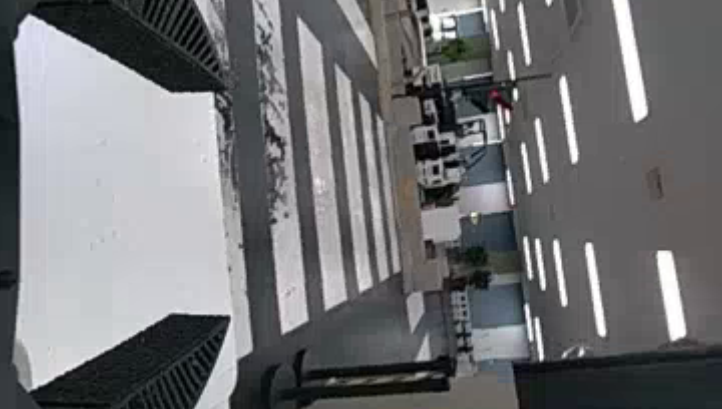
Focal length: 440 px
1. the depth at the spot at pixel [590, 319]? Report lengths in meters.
About 6.182 meters.
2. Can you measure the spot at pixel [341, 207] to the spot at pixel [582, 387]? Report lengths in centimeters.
About 271.0 centimeters.
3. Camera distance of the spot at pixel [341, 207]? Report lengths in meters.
About 3.833 meters.
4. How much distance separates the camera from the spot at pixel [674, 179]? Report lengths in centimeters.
About 323.3 centimeters.
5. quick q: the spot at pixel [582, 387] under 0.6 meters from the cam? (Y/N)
N.
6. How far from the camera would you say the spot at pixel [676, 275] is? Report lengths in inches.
About 133.8 inches.
